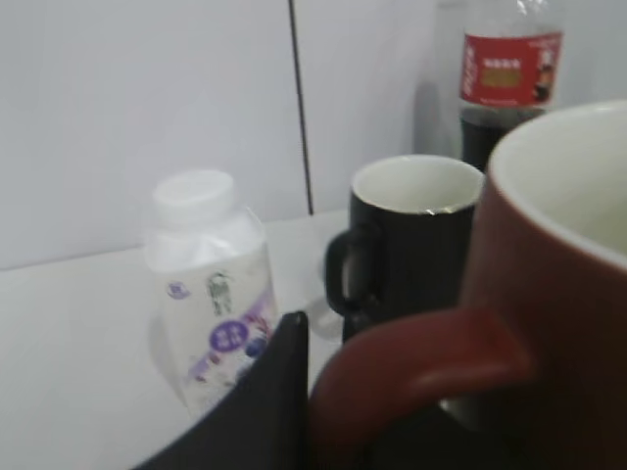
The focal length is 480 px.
What depth does the camera see the cup at (558, 295) at, in inches?
=> about 2.5 inches
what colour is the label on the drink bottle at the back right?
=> mostly red
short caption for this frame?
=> Mugs and bottles on a table
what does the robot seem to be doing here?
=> It looks like it's reaching for or holding the nearest mug by its handle.
is the white milk bottle at (211, 275) more distant from the lens than the spot at (57, 303)
Yes or no?
=> no
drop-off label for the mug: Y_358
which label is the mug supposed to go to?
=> The mug should go to Y_358.
Judging from the image, how far is the white milk bottle at (211, 275) from the spot at (20, 424), in inches?
=> about 5.7 inches
